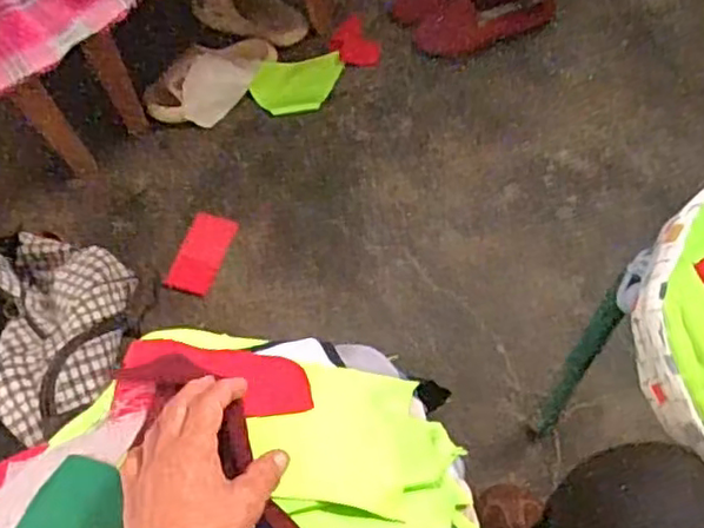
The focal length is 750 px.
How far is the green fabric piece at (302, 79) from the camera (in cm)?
125.7
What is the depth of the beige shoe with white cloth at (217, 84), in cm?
125.6
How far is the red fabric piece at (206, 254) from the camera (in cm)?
110.6
